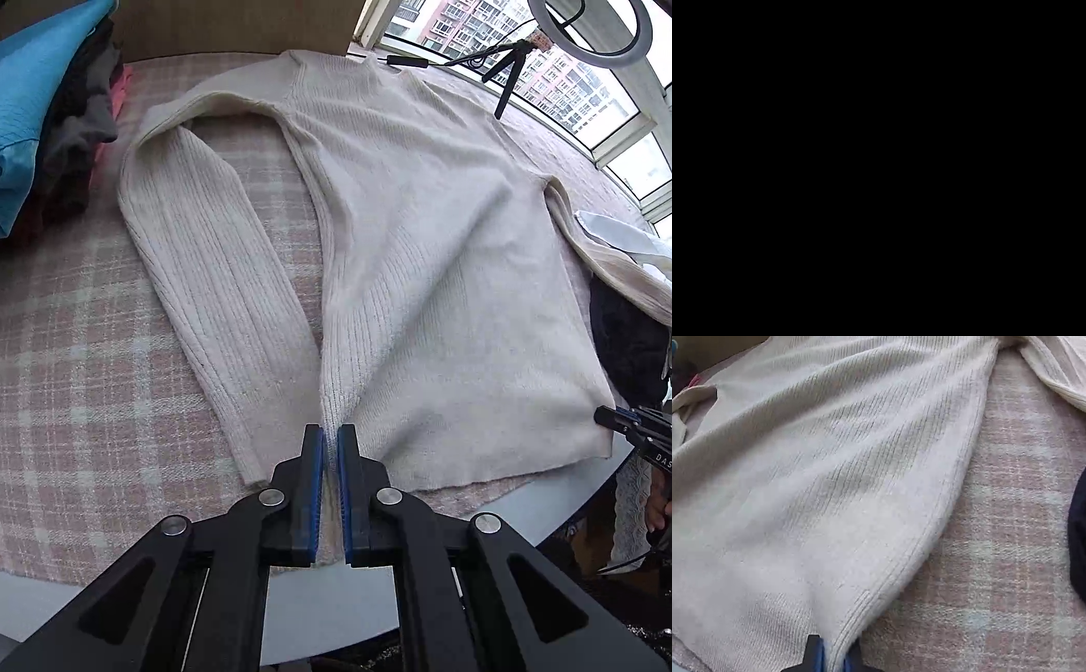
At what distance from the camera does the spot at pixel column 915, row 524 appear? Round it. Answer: 15 cm
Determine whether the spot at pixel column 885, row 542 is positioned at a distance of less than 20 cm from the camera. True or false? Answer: true
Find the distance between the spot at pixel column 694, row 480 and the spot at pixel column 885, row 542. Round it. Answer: 20 cm
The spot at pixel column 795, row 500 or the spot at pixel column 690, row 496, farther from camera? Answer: the spot at pixel column 690, row 496
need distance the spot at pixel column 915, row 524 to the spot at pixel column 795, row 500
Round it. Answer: 8 cm
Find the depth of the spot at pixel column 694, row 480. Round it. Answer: 23 cm
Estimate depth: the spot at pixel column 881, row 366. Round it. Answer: 26 cm
